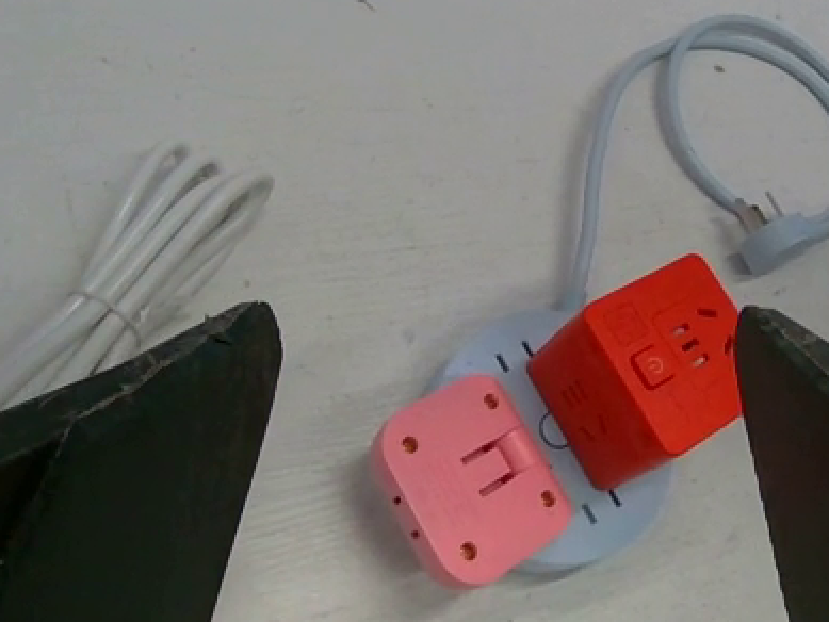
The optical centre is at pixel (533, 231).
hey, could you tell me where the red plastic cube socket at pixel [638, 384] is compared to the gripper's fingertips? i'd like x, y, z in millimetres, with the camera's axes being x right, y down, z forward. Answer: (40, 34, 131)
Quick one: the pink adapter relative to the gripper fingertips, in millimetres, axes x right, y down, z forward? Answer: (-16, 71, 137)
